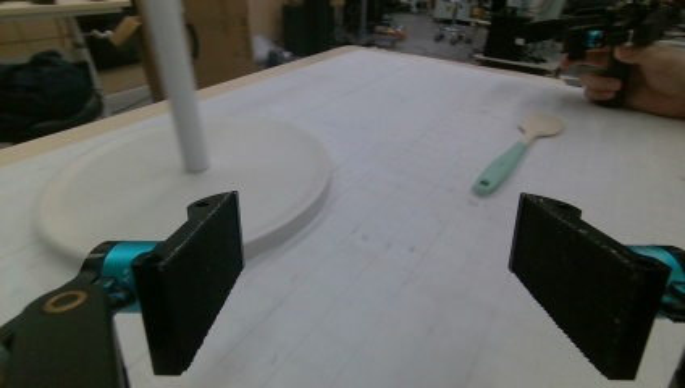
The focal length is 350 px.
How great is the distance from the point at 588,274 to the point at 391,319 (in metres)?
0.116

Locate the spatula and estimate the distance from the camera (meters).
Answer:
(512, 151), 0.335 meters

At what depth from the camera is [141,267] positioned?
0.207ft

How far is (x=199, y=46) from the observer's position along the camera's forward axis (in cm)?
169.7

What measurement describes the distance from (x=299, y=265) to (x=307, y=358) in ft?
0.197

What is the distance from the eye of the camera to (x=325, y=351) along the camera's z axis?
6.30 inches

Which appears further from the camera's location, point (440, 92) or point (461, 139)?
point (440, 92)

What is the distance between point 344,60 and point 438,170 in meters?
0.456

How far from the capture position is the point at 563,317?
0.082m

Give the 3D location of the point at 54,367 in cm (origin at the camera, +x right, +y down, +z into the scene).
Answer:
(-3.6, 2.2, 4.4)

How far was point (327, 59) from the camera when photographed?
2.284ft

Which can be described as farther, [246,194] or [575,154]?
[575,154]

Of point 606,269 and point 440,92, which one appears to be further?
point 440,92

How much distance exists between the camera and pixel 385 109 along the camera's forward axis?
0.454m

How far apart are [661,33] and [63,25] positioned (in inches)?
80.03

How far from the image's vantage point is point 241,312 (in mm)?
177

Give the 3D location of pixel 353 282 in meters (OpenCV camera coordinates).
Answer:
(0.007, 0.050, 0.196)

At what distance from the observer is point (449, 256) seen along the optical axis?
216 mm
